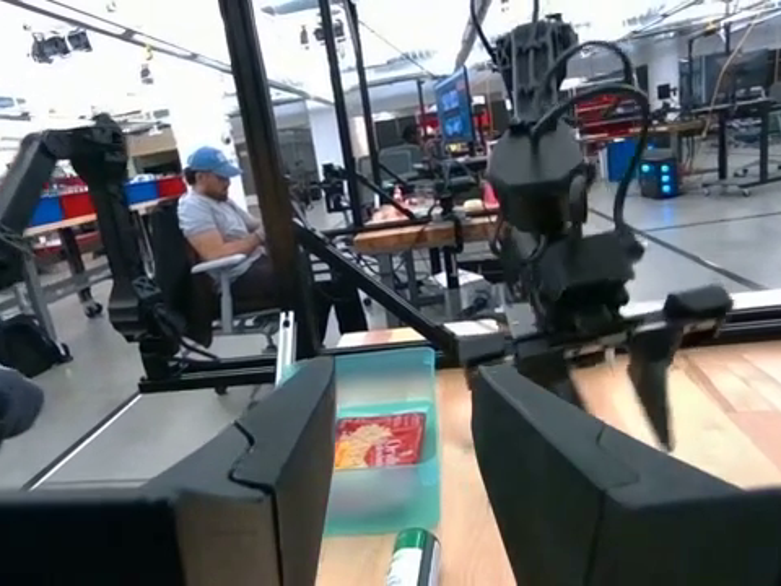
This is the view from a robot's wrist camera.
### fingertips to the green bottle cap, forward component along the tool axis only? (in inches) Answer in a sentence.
Along where the gripper points, the separation between its tips and the green bottle cap is 8.5 inches.

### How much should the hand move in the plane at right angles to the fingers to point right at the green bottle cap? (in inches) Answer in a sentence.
Centering the claw on the green bottle cap means moving it 1.2 inches right and 10.5 inches down.

